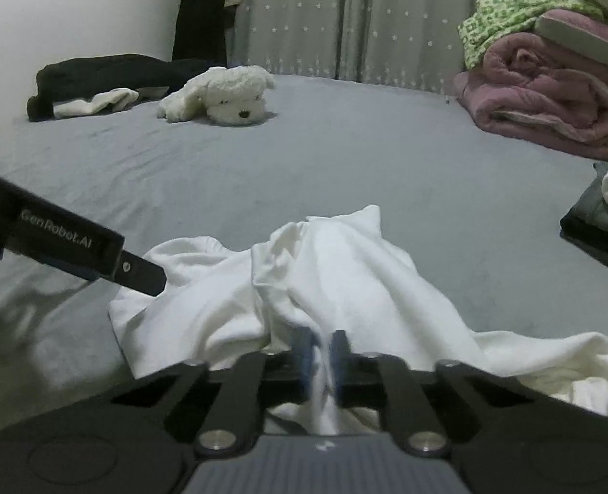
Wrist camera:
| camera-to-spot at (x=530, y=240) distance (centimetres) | 32.8 |
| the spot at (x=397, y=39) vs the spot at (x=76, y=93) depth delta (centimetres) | 127.9 |
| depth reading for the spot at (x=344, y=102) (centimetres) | 94.0 |
